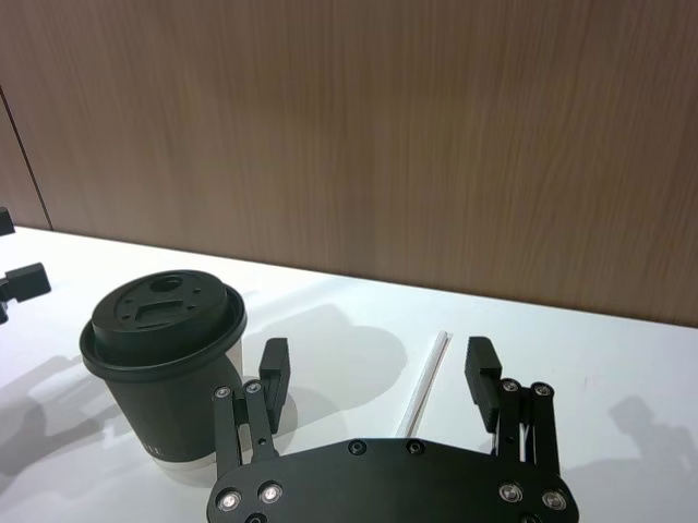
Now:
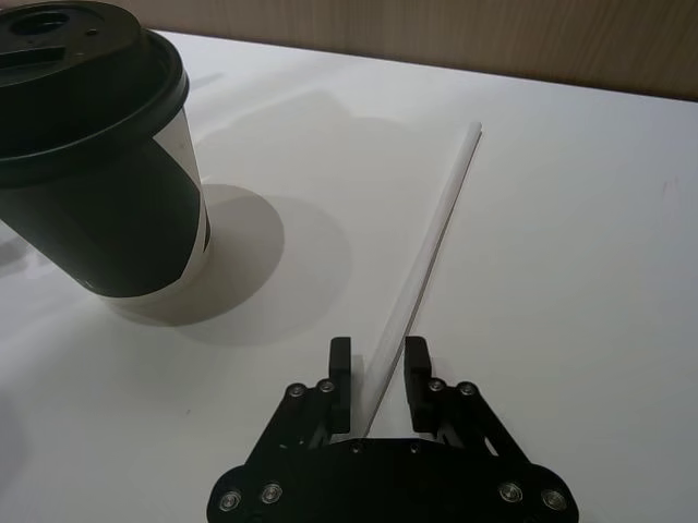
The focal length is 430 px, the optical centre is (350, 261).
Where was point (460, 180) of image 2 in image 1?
[431, 375]
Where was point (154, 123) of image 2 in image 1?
[227, 345]
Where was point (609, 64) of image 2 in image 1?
[539, 288]
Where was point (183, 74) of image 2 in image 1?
[244, 312]
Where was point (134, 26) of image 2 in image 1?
[221, 287]
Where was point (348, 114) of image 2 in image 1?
[349, 323]
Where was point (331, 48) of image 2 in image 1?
[338, 272]
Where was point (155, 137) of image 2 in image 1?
[226, 353]
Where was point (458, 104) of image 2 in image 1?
[431, 315]
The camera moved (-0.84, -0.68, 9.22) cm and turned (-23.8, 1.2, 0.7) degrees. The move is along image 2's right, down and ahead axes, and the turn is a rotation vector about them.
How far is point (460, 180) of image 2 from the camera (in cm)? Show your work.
Match in image 1: (431, 375)
Lens distortion: small
Without the rotation = (431, 375) rotated by (23.8, -1.2, -0.7) degrees = (420, 192)
Disparity in x = 420 - 460 = -40 px
Pixels from centre = 420 - 350 = 70 px
Depth = (focal length * move right - pixels from centre * move ahead) / disparity = (430 * (-0.84) - 70 * 9.22) / (-40) = (-361.2 - 645.4) / (-40) = -1006.6 / (-40) = 25.2 cm
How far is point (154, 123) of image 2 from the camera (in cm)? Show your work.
Match in image 1: (227, 345)
Lens distortion: small
Without the rotation = (227, 345) rotated by (23.8, -1.2, -0.7) degrees = (216, 165)
Disparity in x = 216 - 154 = 62 px
Pixels from centre = 216 - 350 = -134 px
Depth = (focal length * move right - pixels from centre * move ahead) / disparity = (430 * (-0.84) - (-134) * 9.22) / 62 = (-361.2 - (-1235.48)) / 62 = 874.28 / 62 = 14.1 cm
